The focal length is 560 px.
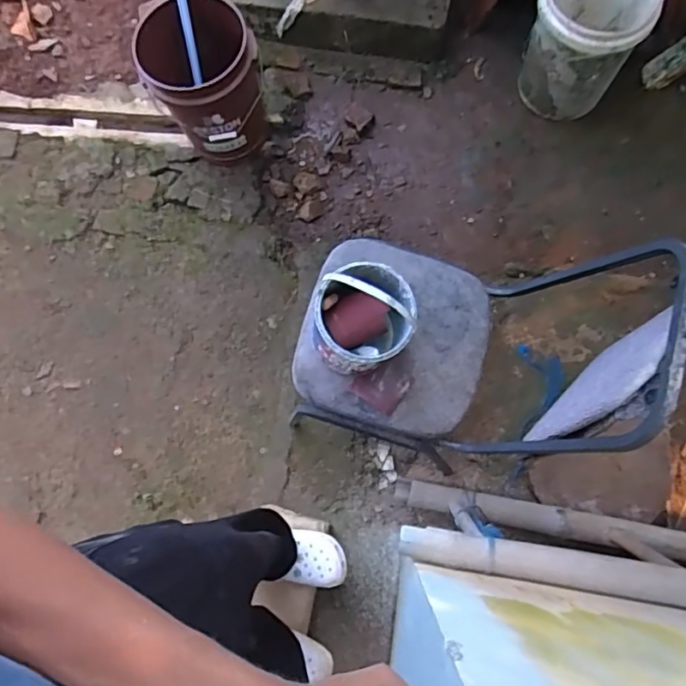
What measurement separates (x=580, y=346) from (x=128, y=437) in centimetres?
131.3

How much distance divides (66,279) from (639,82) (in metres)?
1.891

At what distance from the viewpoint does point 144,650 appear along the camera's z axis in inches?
12.60

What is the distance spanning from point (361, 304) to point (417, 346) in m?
0.200

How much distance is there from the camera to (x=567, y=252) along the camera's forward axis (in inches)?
65.28

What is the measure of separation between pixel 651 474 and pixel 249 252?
126.4cm

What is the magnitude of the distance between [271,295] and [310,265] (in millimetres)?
149

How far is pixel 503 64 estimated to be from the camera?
1803 mm

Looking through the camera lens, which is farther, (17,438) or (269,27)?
(269,27)

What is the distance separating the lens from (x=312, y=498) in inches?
60.62

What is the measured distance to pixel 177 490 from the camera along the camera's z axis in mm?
1565

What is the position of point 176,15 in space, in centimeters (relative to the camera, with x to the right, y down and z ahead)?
(-44.9, -88.1, 152.3)

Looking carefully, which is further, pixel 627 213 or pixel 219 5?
pixel 627 213

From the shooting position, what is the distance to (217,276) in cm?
170.0

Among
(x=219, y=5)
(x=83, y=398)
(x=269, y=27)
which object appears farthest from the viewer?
(x=269, y=27)

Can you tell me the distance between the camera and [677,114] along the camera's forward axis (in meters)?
1.739

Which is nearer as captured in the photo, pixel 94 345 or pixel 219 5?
pixel 219 5

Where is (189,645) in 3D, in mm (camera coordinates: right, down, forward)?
(-91, 178, 327)

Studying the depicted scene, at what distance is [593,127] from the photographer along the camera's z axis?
1765mm

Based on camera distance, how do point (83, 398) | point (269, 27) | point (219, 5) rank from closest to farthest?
point (219, 5), point (83, 398), point (269, 27)

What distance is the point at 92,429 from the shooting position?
1632 millimetres

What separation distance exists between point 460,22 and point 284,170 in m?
0.760

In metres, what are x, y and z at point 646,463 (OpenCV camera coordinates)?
(0.778, 0.309, 1.422)
